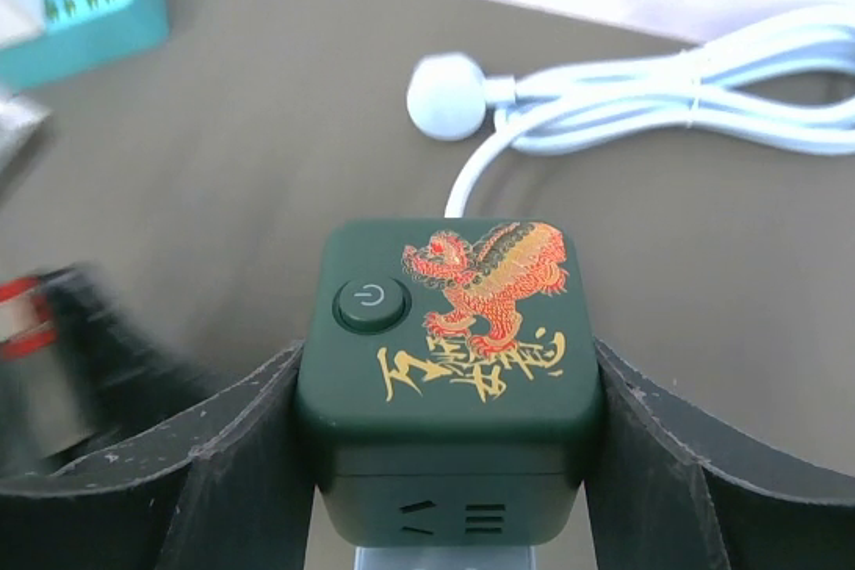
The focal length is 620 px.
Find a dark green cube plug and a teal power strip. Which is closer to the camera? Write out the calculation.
Dark green cube plug: at (450, 395), depth ≈ 10.8 cm
Teal power strip: at (105, 3), depth ≈ 31.5 cm
Comparison: 10.8 < 31.5
Answer: dark green cube plug
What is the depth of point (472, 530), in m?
0.130
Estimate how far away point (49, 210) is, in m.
0.309
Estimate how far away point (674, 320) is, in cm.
25.4
